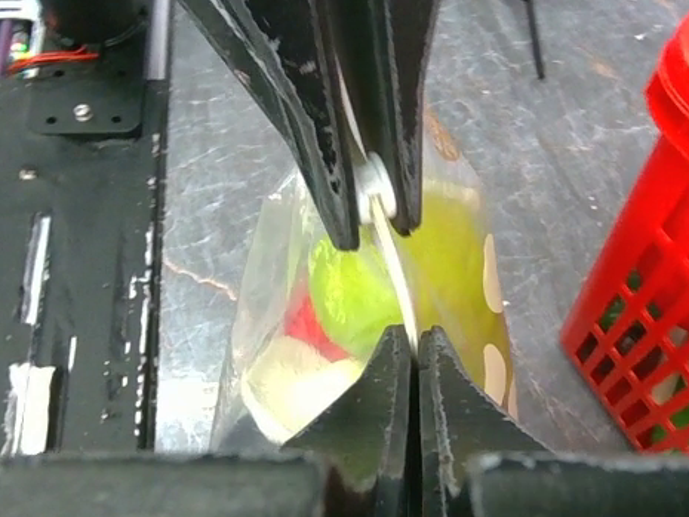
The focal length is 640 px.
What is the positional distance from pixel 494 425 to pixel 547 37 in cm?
49.3

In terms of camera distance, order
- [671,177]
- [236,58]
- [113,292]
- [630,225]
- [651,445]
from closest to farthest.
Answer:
[236,58]
[671,177]
[630,225]
[651,445]
[113,292]

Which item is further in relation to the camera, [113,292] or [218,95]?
[218,95]

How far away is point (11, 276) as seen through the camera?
40.1 cm

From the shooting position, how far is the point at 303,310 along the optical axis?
0.199m

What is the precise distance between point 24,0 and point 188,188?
21.0 centimetres

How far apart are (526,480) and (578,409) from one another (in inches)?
14.71

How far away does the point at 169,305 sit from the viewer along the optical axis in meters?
0.398

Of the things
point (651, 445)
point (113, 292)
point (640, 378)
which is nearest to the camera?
point (640, 378)

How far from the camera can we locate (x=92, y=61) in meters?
0.468

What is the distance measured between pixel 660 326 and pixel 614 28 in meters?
0.349

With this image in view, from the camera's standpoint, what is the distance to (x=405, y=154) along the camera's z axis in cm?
13.9

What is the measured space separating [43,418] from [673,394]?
328 mm

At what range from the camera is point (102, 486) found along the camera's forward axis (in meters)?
0.034

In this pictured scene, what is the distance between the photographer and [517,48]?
50.3 cm

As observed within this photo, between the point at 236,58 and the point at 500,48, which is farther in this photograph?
the point at 500,48

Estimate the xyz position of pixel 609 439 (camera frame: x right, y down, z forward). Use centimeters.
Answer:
(15.9, 10.8, 36.4)

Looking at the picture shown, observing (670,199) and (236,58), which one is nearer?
(236,58)

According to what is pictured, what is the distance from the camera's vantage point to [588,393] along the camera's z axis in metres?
0.376

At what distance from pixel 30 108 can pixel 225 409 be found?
24.5 centimetres

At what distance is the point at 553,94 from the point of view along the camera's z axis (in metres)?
0.482

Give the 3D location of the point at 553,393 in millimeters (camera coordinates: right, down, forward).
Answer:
(127, 82, 376)

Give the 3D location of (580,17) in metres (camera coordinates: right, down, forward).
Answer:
(0.200, -0.205, 0.523)
